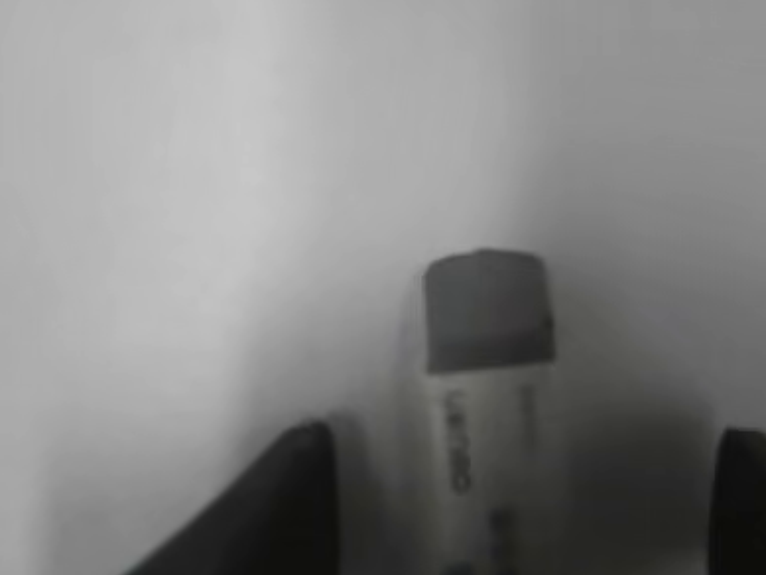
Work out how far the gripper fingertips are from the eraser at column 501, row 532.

0.2in

